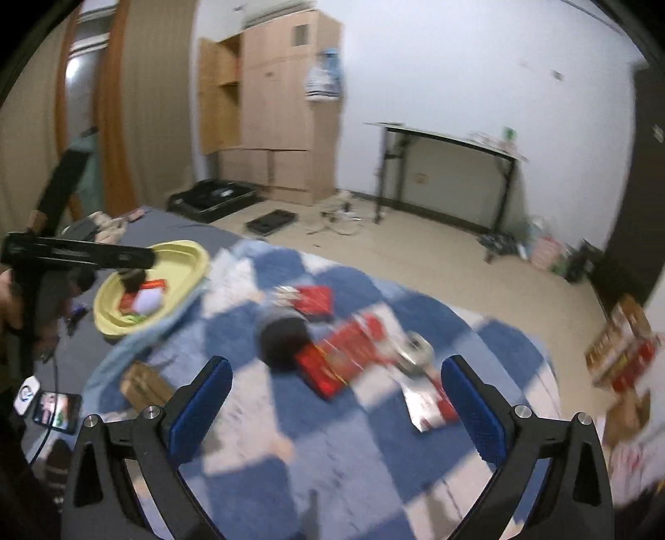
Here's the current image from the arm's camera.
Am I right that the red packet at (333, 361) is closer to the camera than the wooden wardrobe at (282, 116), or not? yes
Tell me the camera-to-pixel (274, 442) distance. 23.2 cm
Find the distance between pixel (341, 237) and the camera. 148.8 cm
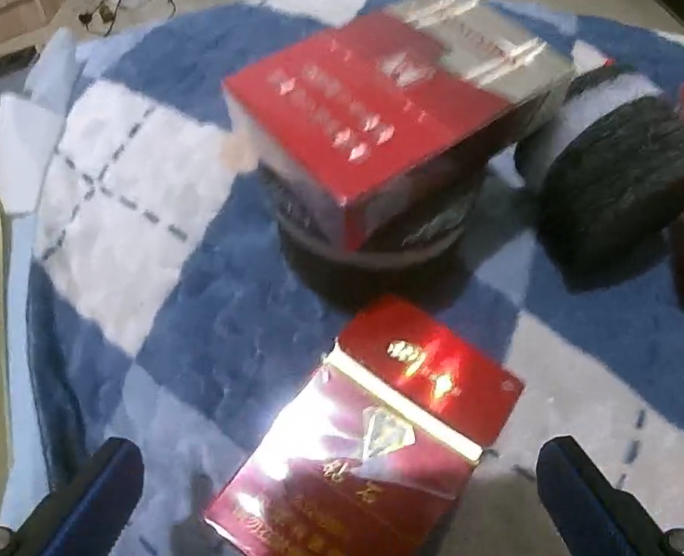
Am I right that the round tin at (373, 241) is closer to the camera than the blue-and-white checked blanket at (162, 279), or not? yes
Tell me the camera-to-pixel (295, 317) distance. 15.7 cm
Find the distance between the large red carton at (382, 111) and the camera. 10.4 cm
